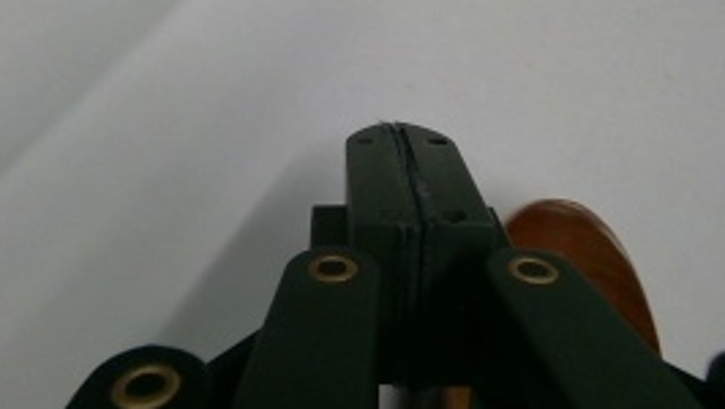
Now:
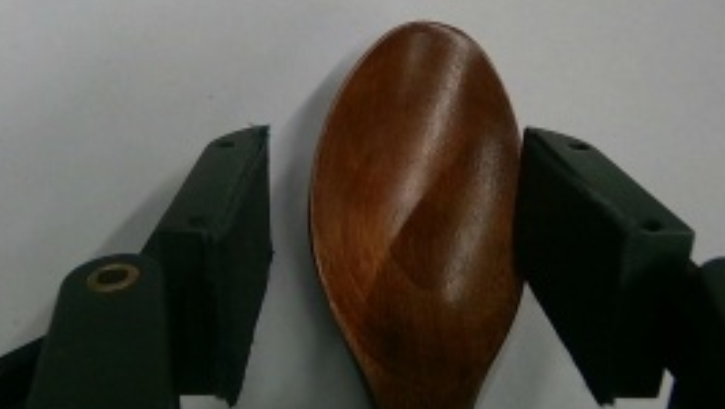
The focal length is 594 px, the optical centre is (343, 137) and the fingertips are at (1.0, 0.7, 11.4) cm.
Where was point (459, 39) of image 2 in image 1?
[587, 217]
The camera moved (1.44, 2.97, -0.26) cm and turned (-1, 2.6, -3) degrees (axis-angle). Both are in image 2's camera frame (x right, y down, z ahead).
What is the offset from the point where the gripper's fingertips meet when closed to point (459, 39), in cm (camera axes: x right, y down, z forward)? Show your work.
Same point in image 1: (587, 217)
Lens distortion: small
Corrected for the turn = (587, 217) rotated by (1, -2.6, 3) degrees = (551, 217)
Parallax in y = 217 - 39 = 178 px
Pixels from centre = 217 - 137 = 80 px
Depth = (focal length * move down - pixels from centre * move ahead) / parallax = (594 * 2.97 - 80 * (-0.26)) / 178 = (1764.18 - (-20.8)) / 178 = 1784.98 / 178 = 10.0 cm
Right of the camera = (x - centre x) * depth / focal length = (459 - 343) * 10.0 / 594 = 2.0 cm
Down from the camera = (y - centre y) * depth / focal length = (39 - 137) * 10.0 / 594 = -1.6 cm
From the fingertips = (right, down, depth) - fingertips = (2.0, -1.6, 10.0) - (1.0, 0.7, 11.4) = (1.0, -2.3, -1.4) cm
If I closed now, would that point be between the fingertips? no
